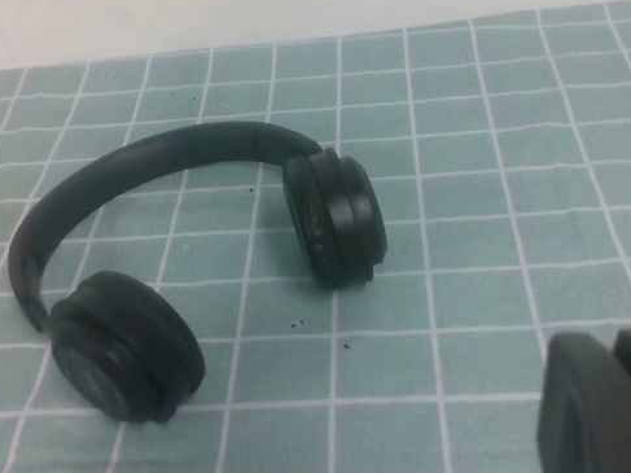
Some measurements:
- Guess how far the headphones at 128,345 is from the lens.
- In this image, the depth of the headphones at 128,345 is roughly 32.2 centimeters.
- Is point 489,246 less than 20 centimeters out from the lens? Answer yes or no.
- no
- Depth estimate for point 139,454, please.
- The photo places point 139,454 at a depth of 34.7 centimeters.
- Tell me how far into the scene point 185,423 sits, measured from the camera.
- Measured from the camera, point 185,423 is 35.6 centimeters away.
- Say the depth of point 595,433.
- The distance between the lens and point 595,433 is 7.3 centimeters.
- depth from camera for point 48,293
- The distance from the camera to point 48,293 comes out to 43.0 centimeters.
